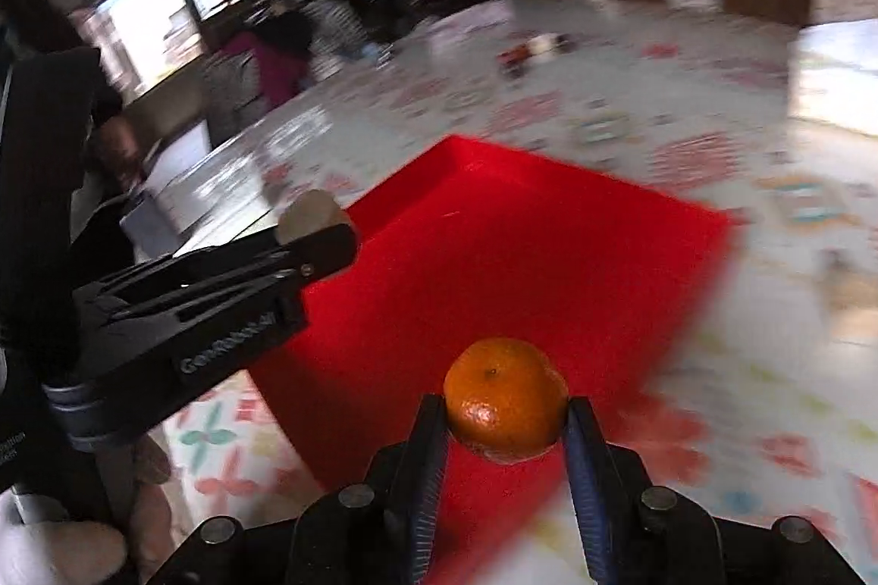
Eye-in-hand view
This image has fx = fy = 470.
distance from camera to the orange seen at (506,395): 0.11 m
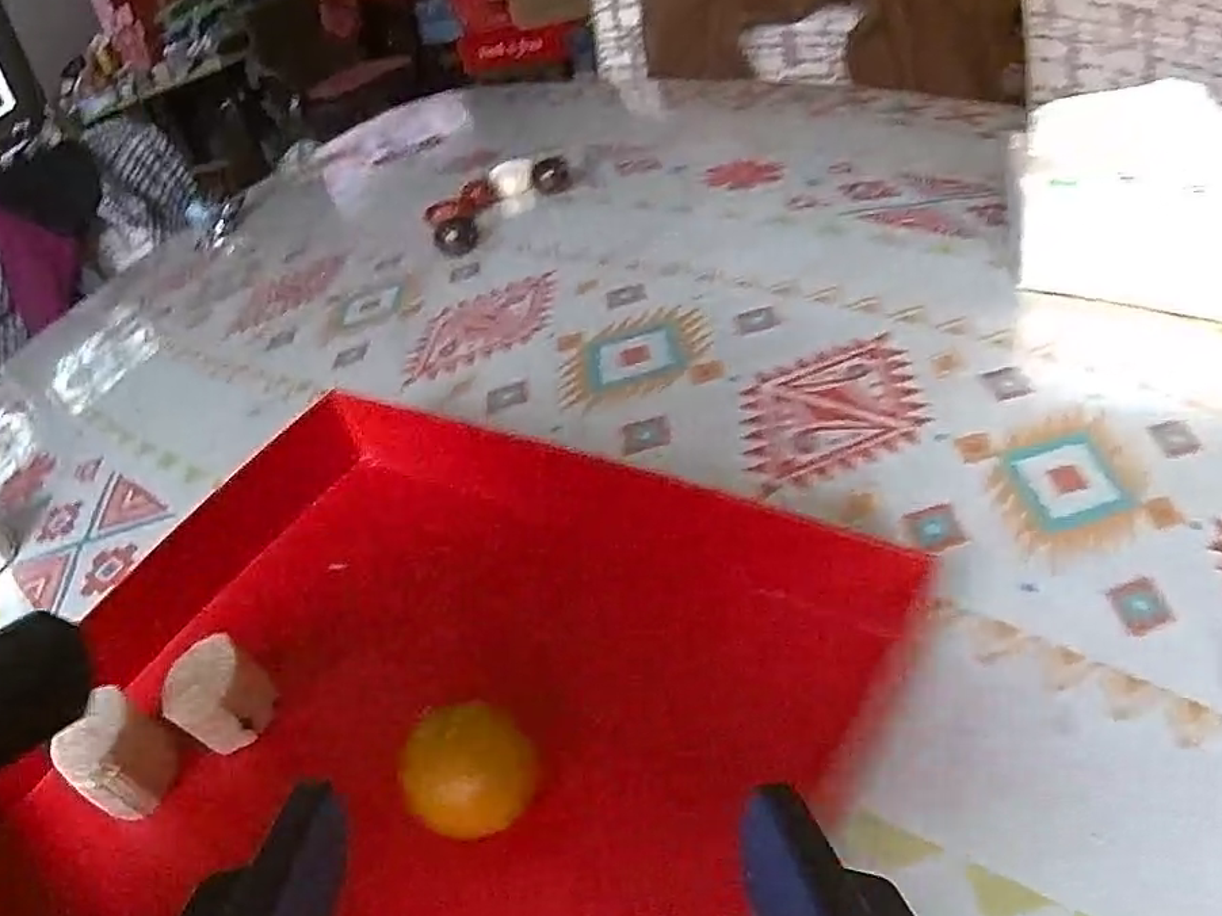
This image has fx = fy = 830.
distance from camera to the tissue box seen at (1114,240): 0.27 m
